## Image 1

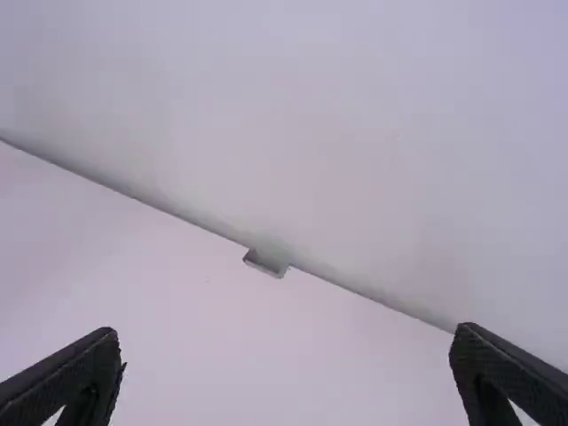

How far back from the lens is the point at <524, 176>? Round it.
The scene depth at the point at <524, 176> is 14in.
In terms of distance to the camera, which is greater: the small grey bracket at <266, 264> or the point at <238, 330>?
Of the two, the small grey bracket at <266, 264> and the point at <238, 330>, the farther is the small grey bracket at <266, 264>.
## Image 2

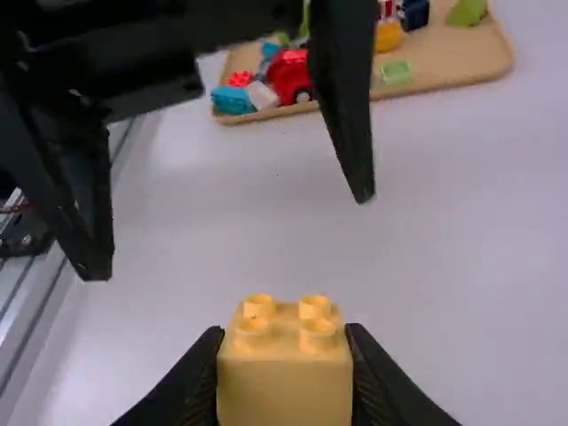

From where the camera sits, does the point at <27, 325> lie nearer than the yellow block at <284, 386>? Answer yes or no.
no
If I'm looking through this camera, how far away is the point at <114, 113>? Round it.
From the look of it, the point at <114, 113> is 6in from the camera.
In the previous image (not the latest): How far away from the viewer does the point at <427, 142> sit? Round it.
The point at <427, 142> has a depth from the camera of 14in.
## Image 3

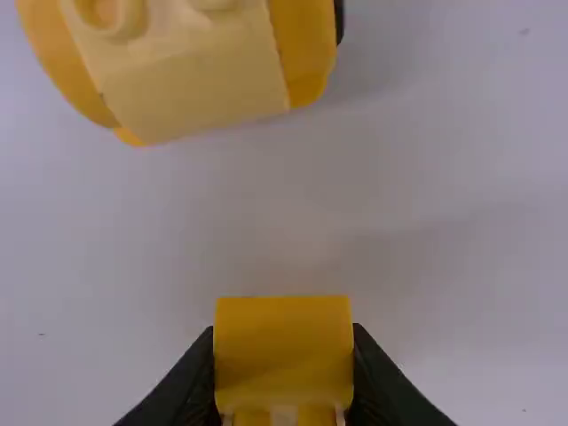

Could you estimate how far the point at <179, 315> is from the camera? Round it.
From the look of it, the point at <179, 315> is 5in from the camera.
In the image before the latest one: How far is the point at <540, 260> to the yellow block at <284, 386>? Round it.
The point at <540, 260> and the yellow block at <284, 386> are 11in apart.
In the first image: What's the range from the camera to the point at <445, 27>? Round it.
Measured from the camera, the point at <445, 27> is 12in away.
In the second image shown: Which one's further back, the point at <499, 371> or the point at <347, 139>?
Between the point at <499, 371> and the point at <347, 139>, the one lying at greater depth is the point at <499, 371>.
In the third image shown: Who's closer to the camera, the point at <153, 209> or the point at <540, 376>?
Of the point at <153, 209> and the point at <540, 376>, the camera is closer to the point at <153, 209>.
